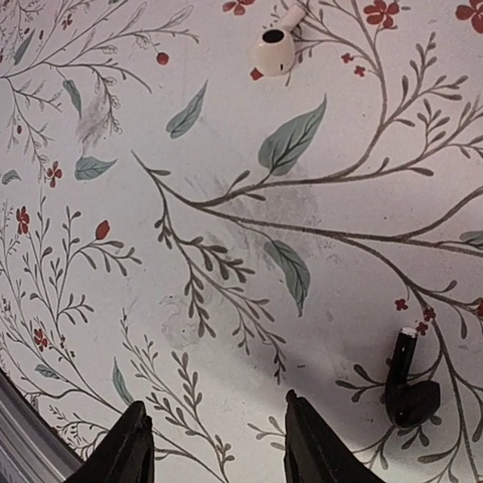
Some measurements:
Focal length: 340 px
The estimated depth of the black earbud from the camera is 0.08 m.
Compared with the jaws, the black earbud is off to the right.
